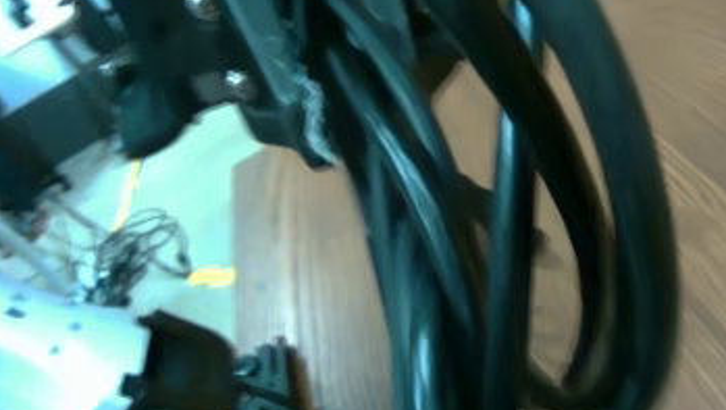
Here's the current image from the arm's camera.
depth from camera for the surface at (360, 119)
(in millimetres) 106 millimetres or so.
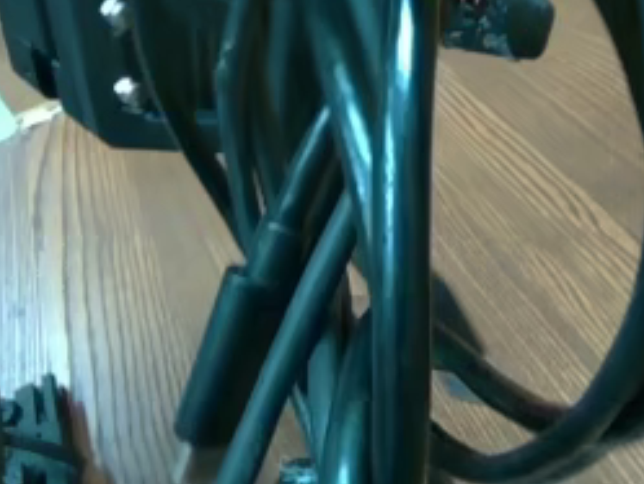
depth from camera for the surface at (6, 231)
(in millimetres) 763 millimetres or so.
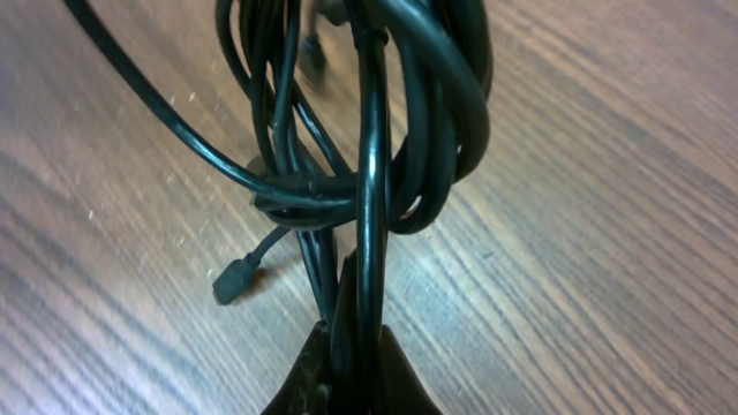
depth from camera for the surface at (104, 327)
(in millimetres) 177 millimetres or so.
